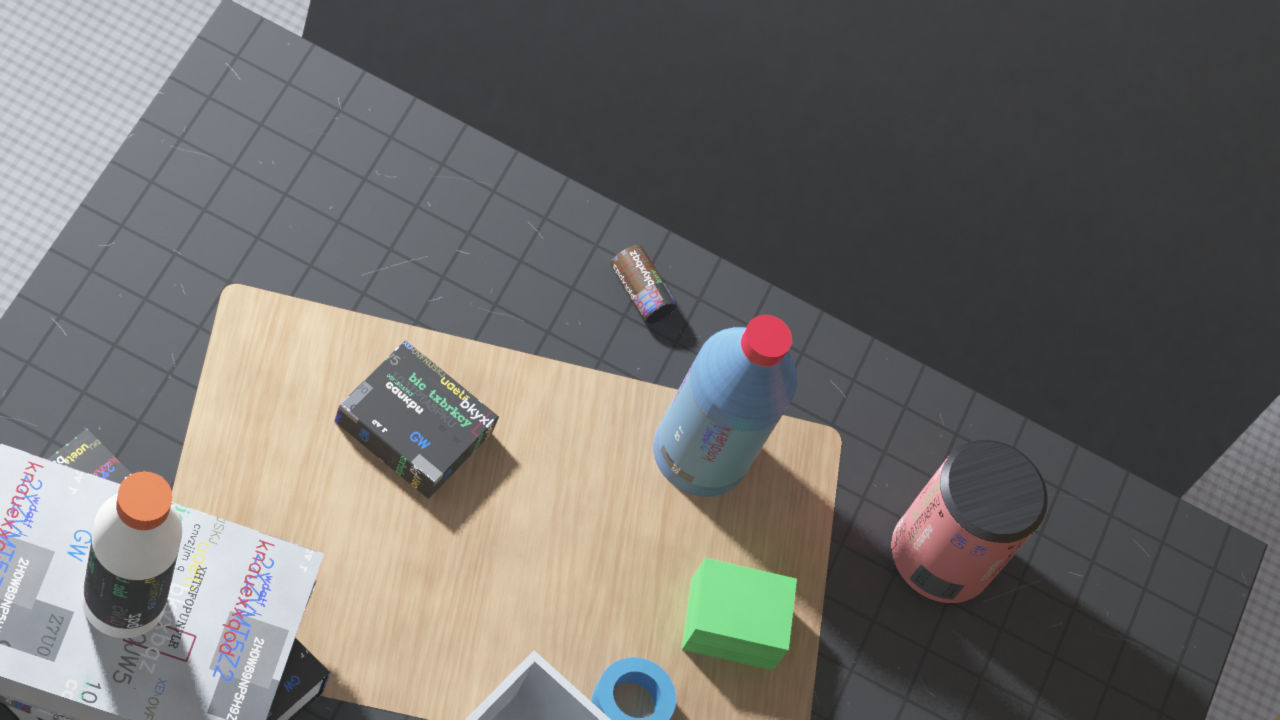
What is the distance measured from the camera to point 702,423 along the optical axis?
1.808 m

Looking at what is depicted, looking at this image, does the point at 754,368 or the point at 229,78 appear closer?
the point at 754,368

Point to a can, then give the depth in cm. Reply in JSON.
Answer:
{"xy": [969, 521], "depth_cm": 179.8}

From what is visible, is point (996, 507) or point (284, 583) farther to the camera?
point (996, 507)

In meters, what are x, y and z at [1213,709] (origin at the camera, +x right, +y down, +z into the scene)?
(0.596, 0.363, 2.895)

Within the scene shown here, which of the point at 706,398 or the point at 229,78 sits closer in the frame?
the point at 706,398

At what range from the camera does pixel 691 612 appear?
1825 millimetres

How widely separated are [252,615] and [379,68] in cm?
82.5

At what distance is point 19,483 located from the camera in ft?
5.534

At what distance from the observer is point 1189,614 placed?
6.345 ft

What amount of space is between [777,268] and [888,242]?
5.08 inches

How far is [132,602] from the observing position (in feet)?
5.281

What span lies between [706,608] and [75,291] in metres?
0.467

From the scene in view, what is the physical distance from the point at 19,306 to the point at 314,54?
29.3 centimetres

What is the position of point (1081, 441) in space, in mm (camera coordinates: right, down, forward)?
(381, 70, 2401)

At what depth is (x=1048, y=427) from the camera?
7.892 ft

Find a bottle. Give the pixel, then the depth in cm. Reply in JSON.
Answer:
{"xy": [726, 407], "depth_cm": 178.2}

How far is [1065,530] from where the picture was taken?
1942 millimetres

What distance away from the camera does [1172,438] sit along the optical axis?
2343 mm
